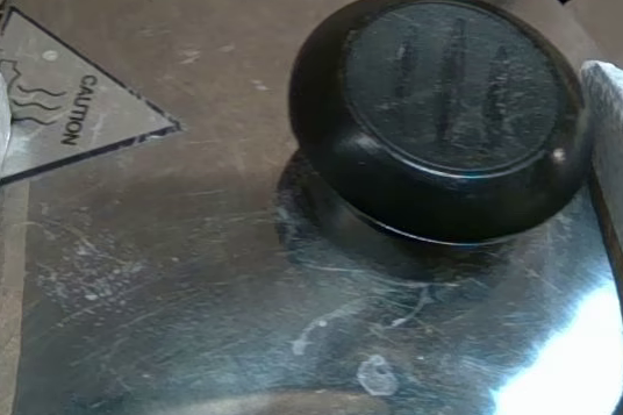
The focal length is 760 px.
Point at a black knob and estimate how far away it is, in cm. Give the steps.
Location: (437, 101)
Edge pixels: (291, 117), (587, 117)
Size in pixels = 587 - 291 = 296 px
True size ≈ 4.2 cm
Depth = focal length * true size / size in pixels = 760 * 4.2 / 296 = 10.8 cm
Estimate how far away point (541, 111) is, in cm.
10.6
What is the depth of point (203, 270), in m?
0.119
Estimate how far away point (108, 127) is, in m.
0.132
